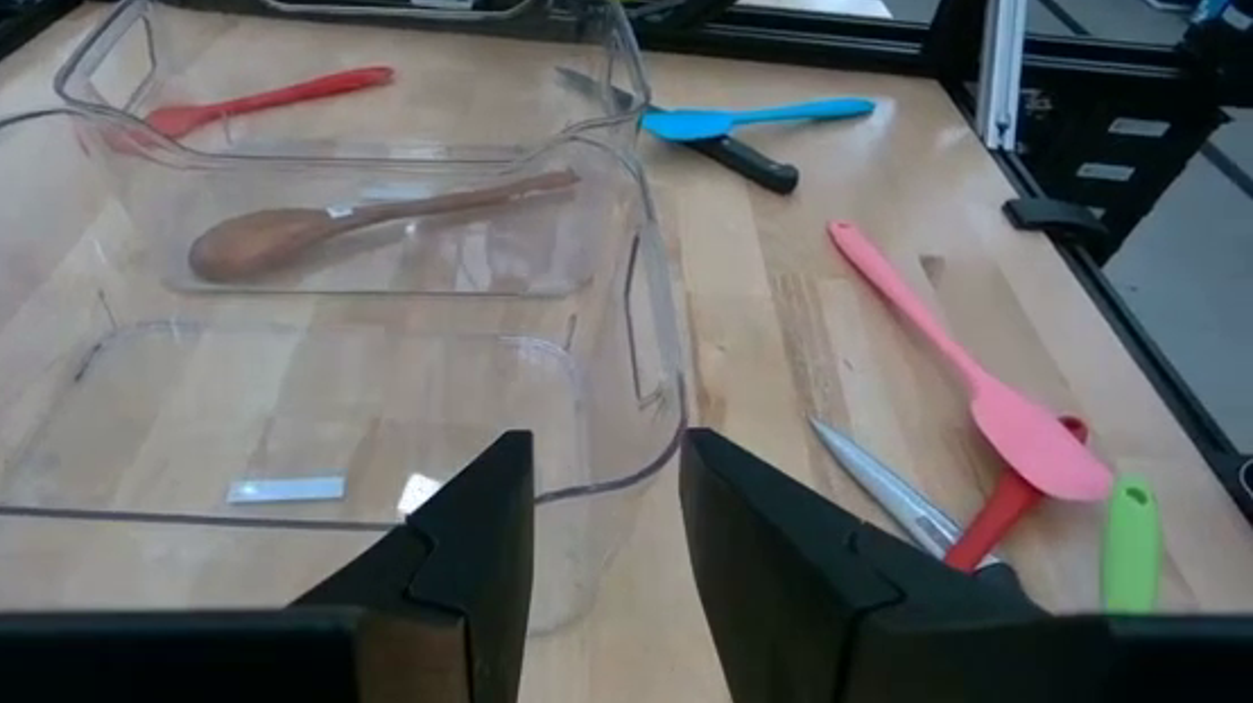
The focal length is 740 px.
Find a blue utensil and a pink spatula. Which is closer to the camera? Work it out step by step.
Blue utensil: pixel (677, 125), depth ≈ 48.4 cm
Pink spatula: pixel (1023, 430), depth ≈ 31.1 cm
Comparison: 31.1 < 48.4
Closer to the camera: pink spatula
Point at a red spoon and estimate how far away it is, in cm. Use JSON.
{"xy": [175, 118], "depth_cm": 48.9}
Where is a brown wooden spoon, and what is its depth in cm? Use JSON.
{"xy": [254, 240], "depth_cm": 39.9}
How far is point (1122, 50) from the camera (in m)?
0.609
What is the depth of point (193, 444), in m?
0.303
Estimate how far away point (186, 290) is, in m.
0.368
